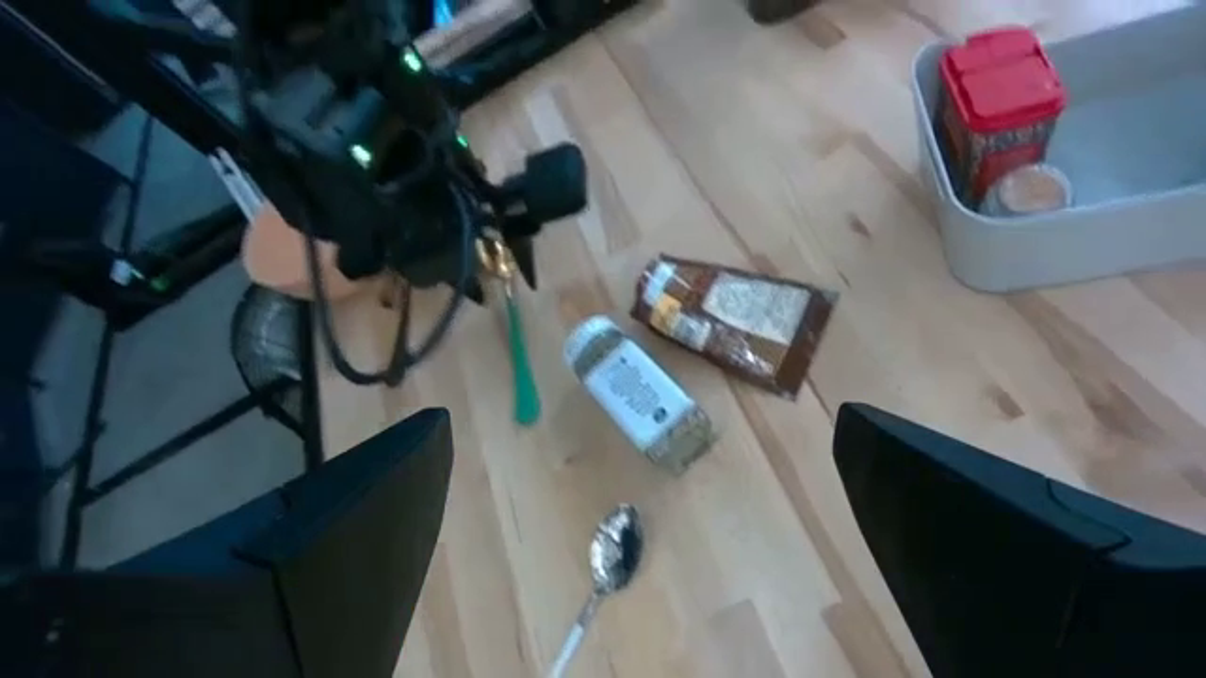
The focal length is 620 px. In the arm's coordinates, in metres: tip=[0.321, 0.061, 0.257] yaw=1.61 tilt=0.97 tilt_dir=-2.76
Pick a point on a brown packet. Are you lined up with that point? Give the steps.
Brown packet: at (747, 317)
Where the gripper would land, going straight down: (848, 603)
Gap right in the picture ≈ -0.029 m
Gap up in the picture ≈ 0.174 m
Picture right, in the arm's axes = (cos(yaw), sin(yaw)) = (cos(1.61), sin(1.61)) = (-0.039, 0.999)
Picture up, in the arm's axes = (-sin(yaw), cos(yaw)) = (-0.999, -0.039)
Move = gap right · picture right + gap up · picture up = -0.029 · (-0.039, 0.999) + 0.174 · (-0.999, -0.039) = (-0.173, -0.036) m
Goal = tip + move = (0.321, 0.061) + (-0.173, -0.036) = (0.148, 0.025) m
Length of the move = √((-0.173)² + (-0.036)²) = 0.177 m
Lined up (within 0.02 m)? 0.177 ≥ 0.02, so no
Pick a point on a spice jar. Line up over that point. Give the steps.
Spice jar: at (664, 422)
Where the gripper would land, going straight down: (848, 603)
Gap right in the picture ≈ -0.078 m
Gap up in the picture ≈ 0.096 m
Picture right, in the arm's axes = (cos(yaw), sin(yaw)) = (cos(1.61), sin(1.61)) = (-0.039, 0.999)
Picture up, in the arm's axes = (-sin(yaw), cos(yaw)) = (-0.999, -0.039)
Move = gap right · picture right + gap up · picture up = -0.078 · (-0.039, 0.999) + 0.096 · (-0.999, -0.039) = (-0.093, -0.082) m
Goal = tip + move = (0.321, 0.061) + (-0.093, -0.082) = (0.228, -0.021) m
Length of the move = √((-0.093)² + (-0.082)²) = 0.124 m
Lined up already (within 0.02 m)? 0.124 ≥ 0.02, so no
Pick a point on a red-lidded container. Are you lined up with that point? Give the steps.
Red-lidded container: at (1003, 91)
Where the gripper would land, going straight down: (848, 603)
Gap right in the picture ≈ 0.132 m
Gap up in the picture ≈ 0.231 m
Picture right, in the arm's axes = (cos(yaw), sin(yaw)) = (cos(1.61), sin(1.61)) = (-0.039, 0.999)
Picture up, in the arm's axes = (-sin(yaw), cos(yaw)) = (-0.999, -0.039)
Move = gap right · picture right + gap up · picture up = 0.132 · (-0.039, 0.999) + 0.231 · (-0.999, -0.039) = (-0.236, 0.123) m
Goal = tip + move = (0.321, 0.061) + (-0.236, 0.123) = (0.085, 0.184) m
Length of the move = √((-0.236)² + 0.123²) = 0.266 m
Lined up (within 0.02 m)? 0.266 ≥ 0.02, so no
